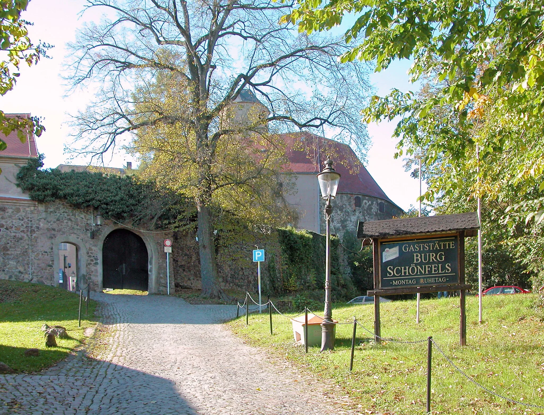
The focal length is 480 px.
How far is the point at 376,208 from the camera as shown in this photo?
4650 cm

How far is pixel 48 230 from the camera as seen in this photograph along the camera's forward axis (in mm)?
21422

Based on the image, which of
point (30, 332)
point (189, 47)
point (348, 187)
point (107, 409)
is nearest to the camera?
point (107, 409)

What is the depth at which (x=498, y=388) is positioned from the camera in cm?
614

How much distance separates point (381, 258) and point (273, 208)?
1165 cm

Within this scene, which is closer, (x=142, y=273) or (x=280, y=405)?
(x=280, y=405)

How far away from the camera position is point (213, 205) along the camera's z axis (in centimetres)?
2208

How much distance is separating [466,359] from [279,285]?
72.2ft

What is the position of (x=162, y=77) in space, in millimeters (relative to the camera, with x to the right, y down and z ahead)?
(-4734, -5623, 20844)

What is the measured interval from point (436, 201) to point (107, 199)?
587 inches

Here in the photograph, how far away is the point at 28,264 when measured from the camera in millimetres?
20609

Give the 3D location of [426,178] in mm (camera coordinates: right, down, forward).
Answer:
(6320, -1170, 19672)

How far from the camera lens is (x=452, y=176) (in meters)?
8.72

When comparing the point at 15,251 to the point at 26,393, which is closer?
the point at 26,393

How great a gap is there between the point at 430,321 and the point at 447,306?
1605 millimetres

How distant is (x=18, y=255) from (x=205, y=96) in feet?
34.2

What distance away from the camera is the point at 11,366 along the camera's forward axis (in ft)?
25.2

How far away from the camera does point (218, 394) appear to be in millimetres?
6723

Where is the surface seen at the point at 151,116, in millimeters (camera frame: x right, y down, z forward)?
(-5220, -3934, 20953)

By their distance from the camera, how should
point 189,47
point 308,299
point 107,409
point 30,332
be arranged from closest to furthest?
point 107,409 < point 30,332 < point 308,299 < point 189,47

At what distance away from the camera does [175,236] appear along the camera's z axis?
25234mm

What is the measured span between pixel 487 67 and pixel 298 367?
565cm

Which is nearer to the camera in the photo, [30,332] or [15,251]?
[30,332]
